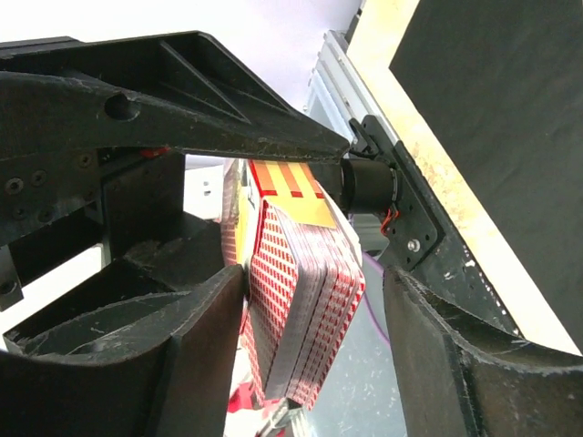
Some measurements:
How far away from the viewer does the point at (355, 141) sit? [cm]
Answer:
52 centimetres
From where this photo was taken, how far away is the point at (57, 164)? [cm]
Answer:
14 centimetres
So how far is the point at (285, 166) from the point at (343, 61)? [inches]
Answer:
19 inches
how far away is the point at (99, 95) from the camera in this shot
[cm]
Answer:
11 centimetres
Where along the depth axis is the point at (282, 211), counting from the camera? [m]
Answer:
0.12 metres
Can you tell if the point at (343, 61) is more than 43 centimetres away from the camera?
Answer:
yes
